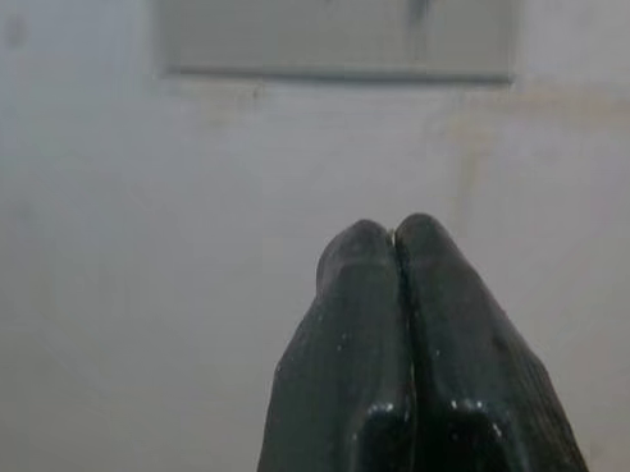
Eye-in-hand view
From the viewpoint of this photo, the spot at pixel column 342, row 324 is 6.6 cm away.
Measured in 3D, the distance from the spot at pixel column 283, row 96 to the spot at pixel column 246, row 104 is 3.3 cm.
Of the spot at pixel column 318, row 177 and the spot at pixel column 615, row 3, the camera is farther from the spot at pixel column 318, row 177.
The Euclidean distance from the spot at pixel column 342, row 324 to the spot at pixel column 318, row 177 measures 37.7 cm.
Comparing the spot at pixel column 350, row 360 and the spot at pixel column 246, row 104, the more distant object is the spot at pixel column 246, row 104.
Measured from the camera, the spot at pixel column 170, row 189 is 48.4 cm away.
